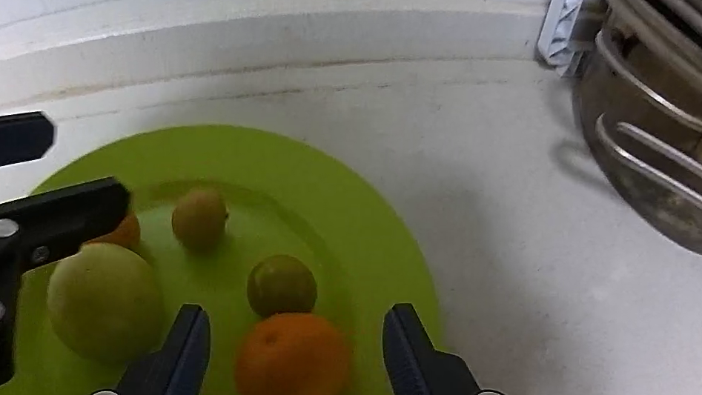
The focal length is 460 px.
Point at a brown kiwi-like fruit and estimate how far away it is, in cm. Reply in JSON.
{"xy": [199, 218], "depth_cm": 20.0}
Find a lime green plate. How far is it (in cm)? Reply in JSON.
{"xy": [364, 216], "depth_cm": 21.0}
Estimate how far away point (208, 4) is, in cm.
28.4
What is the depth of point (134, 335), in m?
0.162
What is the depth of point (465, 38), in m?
0.312
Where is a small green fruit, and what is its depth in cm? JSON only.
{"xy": [282, 284], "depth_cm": 17.8}
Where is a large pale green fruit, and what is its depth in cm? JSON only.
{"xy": [104, 309], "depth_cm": 15.6}
